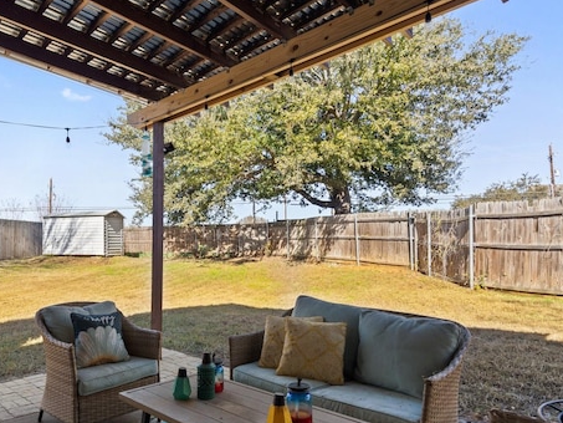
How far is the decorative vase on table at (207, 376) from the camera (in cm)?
201.6
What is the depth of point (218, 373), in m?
2.084
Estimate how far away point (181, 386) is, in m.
2.016
